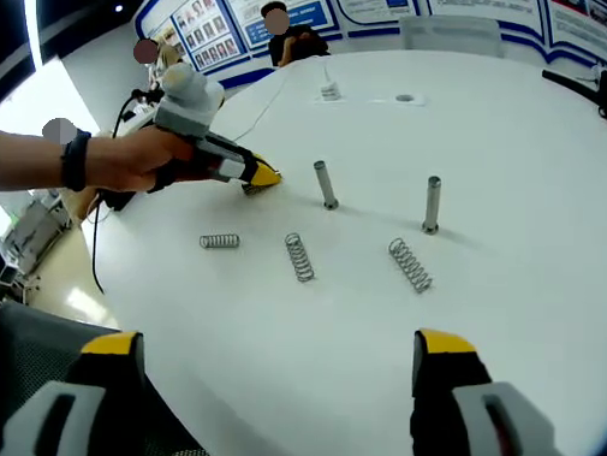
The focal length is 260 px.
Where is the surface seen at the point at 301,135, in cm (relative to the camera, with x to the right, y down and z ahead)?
(-0.2, -16.6, 43.4)

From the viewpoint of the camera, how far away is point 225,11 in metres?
2.008

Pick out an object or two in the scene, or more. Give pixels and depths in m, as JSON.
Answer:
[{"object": "springs", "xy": [299, 255], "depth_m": 0.246}]

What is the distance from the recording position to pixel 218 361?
191 millimetres

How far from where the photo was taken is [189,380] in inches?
7.14

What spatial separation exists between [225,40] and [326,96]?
290.7 cm

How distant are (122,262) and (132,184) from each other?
0.613 feet

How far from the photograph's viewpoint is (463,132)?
1.018 ft

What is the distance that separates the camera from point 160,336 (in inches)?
8.75

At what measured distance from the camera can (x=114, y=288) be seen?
0.974ft

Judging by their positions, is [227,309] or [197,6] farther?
[197,6]

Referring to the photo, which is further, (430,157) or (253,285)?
(430,157)

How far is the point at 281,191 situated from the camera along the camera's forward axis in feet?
1.088

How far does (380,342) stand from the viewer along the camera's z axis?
17.0 cm

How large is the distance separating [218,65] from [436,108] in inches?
133.24

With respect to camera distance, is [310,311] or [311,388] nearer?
[311,388]

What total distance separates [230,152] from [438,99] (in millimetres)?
408

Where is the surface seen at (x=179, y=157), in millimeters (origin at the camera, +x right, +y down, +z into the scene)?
(-133, -76, 242)
